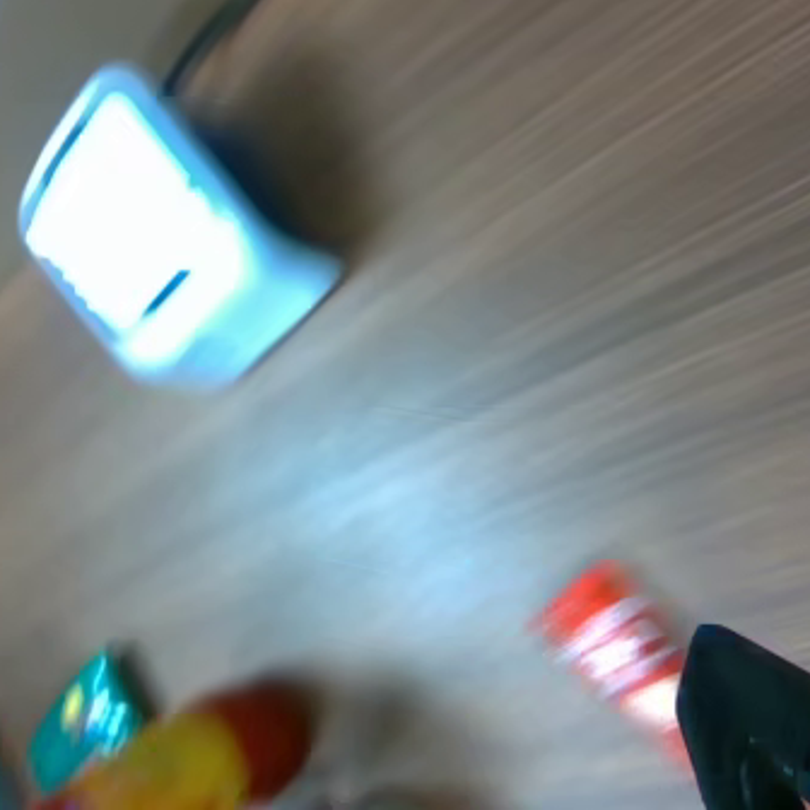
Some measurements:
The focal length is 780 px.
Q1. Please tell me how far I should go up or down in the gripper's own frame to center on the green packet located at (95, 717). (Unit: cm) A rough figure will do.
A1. 31 down

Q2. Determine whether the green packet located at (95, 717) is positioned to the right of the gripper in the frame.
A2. No

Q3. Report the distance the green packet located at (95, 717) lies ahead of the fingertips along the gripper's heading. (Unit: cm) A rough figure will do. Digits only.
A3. 27

